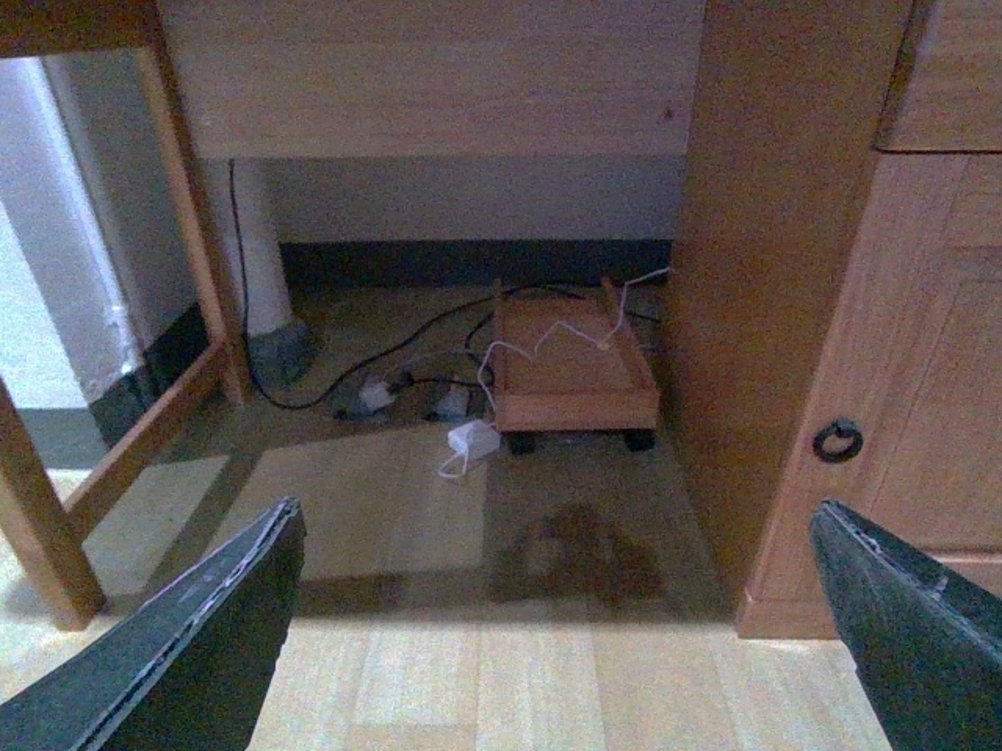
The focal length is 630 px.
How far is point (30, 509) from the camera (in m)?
0.632
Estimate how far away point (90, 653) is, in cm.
6.7
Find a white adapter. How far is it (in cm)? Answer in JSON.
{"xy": [475, 438], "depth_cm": 98.3}
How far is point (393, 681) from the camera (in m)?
0.657
